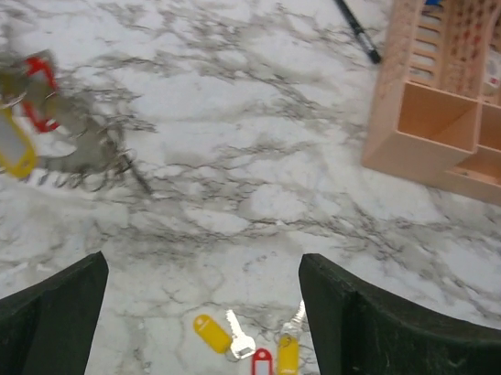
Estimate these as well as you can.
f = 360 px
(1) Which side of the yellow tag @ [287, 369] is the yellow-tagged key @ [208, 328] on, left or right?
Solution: left
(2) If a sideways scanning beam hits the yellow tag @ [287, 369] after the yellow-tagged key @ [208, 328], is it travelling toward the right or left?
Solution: right
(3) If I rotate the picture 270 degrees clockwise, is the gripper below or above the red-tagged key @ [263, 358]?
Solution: below
